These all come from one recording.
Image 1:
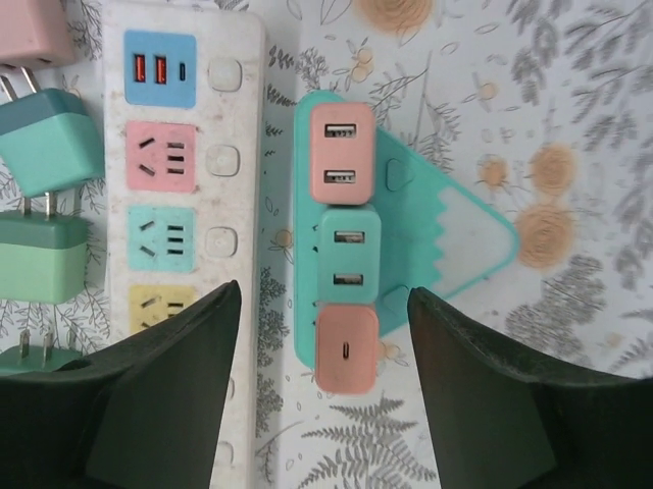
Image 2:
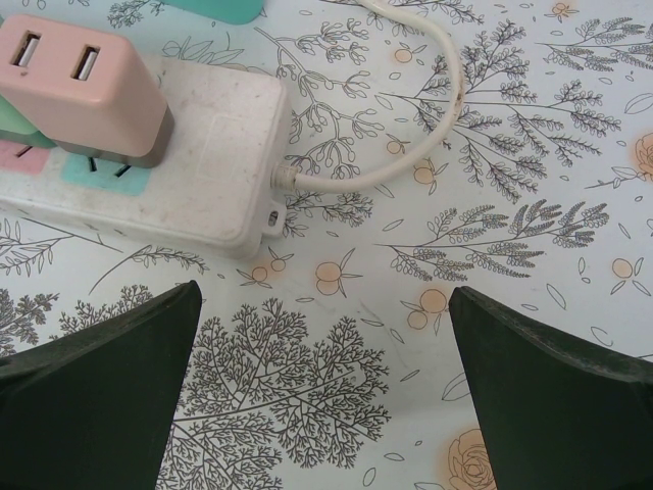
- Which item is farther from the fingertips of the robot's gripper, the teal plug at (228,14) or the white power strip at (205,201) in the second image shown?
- The teal plug
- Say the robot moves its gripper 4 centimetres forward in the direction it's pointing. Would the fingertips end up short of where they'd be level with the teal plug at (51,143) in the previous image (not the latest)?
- Yes
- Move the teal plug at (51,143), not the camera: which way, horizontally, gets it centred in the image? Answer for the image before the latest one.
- Right
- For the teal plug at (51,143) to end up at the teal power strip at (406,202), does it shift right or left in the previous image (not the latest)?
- Right
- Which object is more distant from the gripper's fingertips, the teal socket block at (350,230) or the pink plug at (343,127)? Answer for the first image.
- The pink plug
